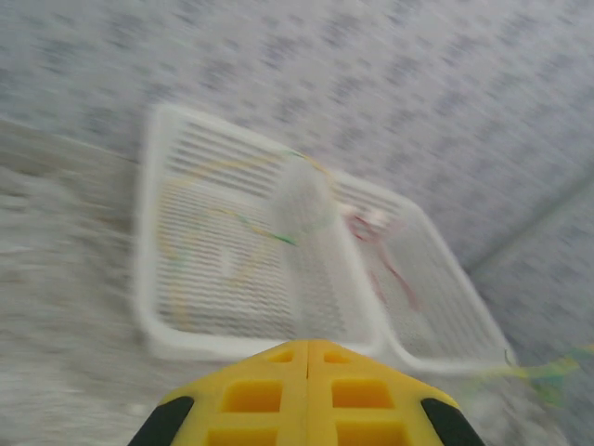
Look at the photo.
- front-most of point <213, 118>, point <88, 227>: point <88, 227>
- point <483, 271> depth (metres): 0.934
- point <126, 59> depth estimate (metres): 0.447
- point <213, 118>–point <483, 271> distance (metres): 0.775
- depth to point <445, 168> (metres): 0.693
